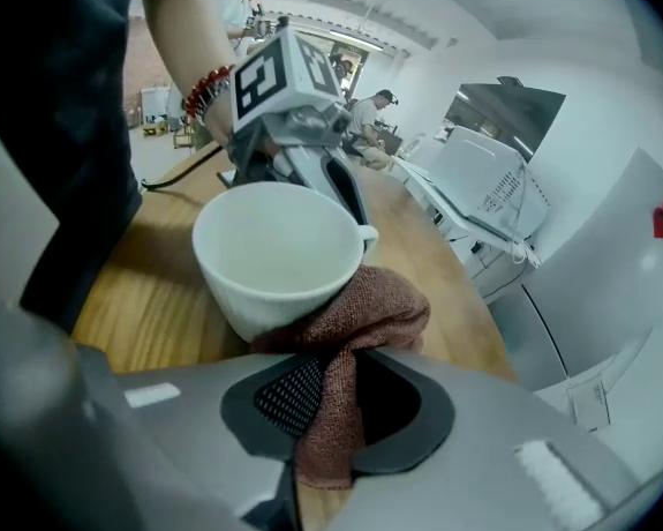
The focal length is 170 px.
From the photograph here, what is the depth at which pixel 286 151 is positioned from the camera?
4.36 inches

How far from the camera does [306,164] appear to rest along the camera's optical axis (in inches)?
4.68

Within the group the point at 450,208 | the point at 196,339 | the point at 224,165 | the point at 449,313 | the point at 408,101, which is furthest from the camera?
the point at 408,101

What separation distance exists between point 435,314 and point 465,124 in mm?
1990

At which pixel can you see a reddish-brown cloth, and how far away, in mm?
[351, 323], 97 mm

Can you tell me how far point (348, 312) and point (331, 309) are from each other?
0.40 inches

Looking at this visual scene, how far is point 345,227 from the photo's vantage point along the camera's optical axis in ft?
0.340

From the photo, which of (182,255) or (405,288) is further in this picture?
(182,255)

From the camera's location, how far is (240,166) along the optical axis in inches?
4.83

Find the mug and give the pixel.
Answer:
[276,253]

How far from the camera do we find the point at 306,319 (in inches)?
3.86

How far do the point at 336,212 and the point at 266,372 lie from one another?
0.095 metres

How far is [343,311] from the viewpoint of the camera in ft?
0.320

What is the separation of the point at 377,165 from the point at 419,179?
4.913 ft

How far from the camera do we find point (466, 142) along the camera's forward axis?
39.7cm

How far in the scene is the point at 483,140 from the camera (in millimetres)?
337

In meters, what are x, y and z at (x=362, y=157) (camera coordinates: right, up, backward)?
(0.368, 1.307, -1.855)

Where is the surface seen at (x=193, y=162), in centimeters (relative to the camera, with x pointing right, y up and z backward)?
(-27.2, 19.5, -25.5)

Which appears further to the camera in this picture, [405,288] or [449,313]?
[449,313]
